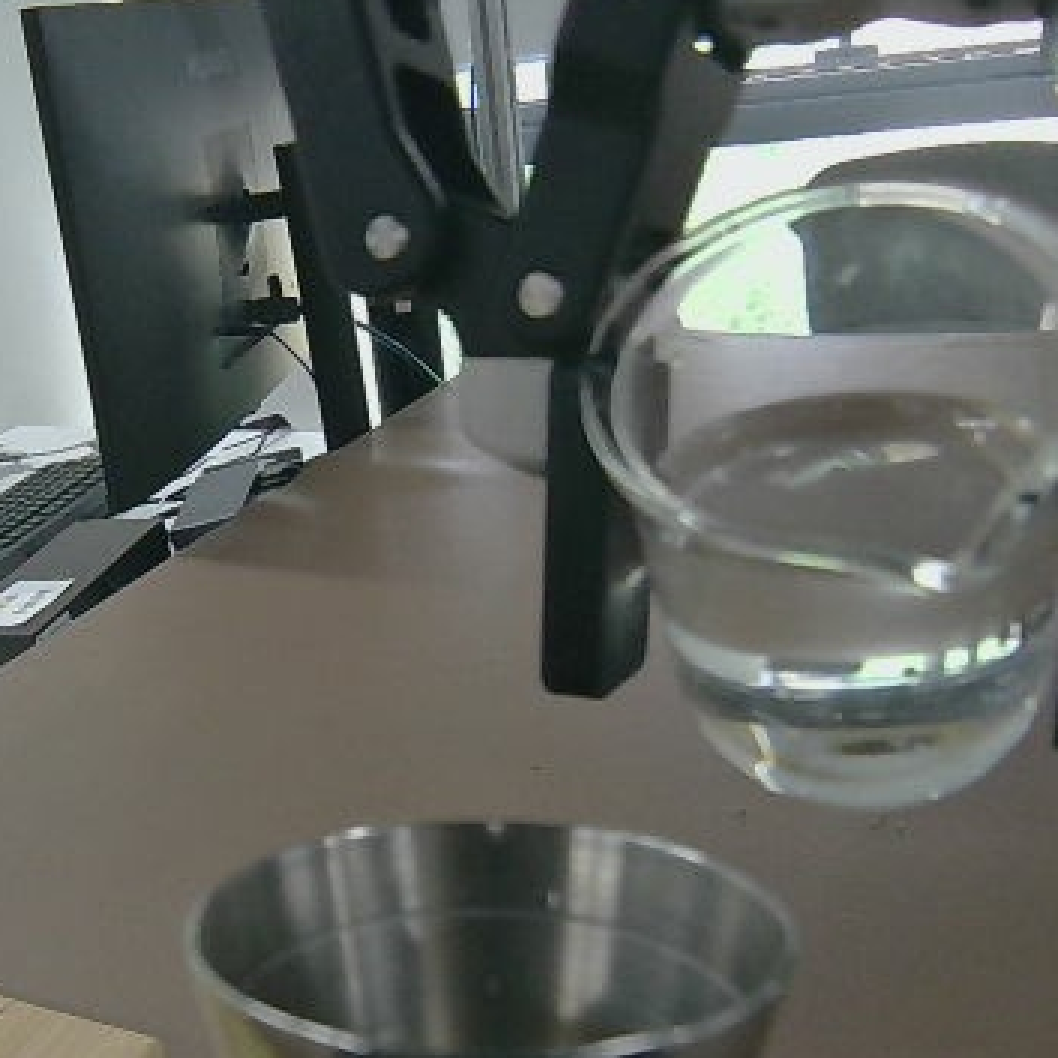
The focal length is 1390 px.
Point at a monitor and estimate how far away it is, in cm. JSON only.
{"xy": [160, 97], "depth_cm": 98.5}
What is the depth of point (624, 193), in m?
0.178
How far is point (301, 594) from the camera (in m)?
0.849
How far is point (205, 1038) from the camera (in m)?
0.485
